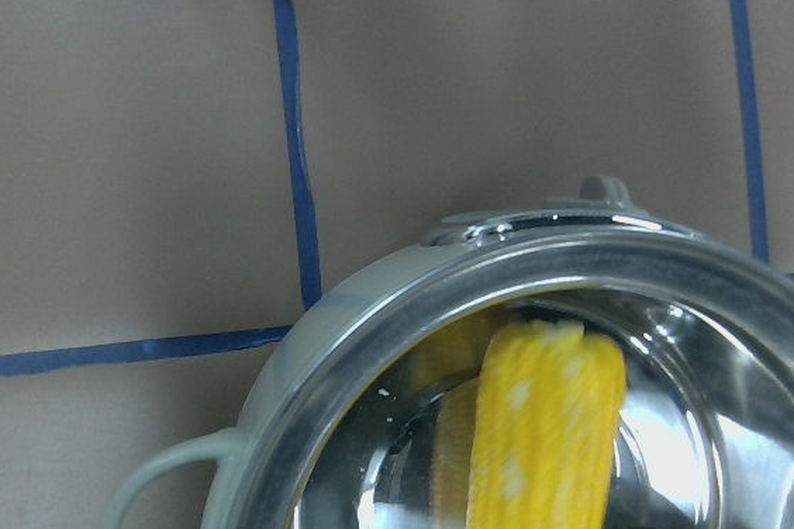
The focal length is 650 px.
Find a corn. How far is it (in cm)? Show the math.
Position in the image: (551, 391)
Opposite edges: (469, 477), (605, 498)
Size in the image = sqrt((605 - 469)**2 + (498 - 477)**2) = 138 px
Real size ~ 5.0 cm
Distance = focal length * real size / size in the image = 650 * 5.0 / 138 = 23.6 cm
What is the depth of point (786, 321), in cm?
23.3
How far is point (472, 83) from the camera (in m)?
0.328
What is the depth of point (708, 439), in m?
0.293
